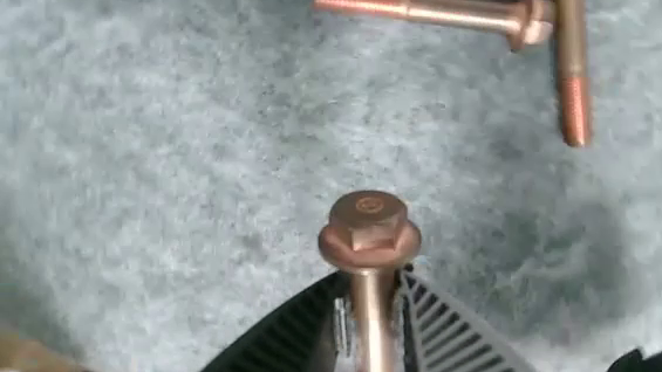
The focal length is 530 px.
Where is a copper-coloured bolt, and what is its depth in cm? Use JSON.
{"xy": [524, 21], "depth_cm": 16.8}
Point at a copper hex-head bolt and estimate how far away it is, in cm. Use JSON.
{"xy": [368, 240], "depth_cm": 10.8}
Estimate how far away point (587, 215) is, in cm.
20.6
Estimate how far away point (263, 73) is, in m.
0.174
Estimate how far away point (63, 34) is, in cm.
16.3
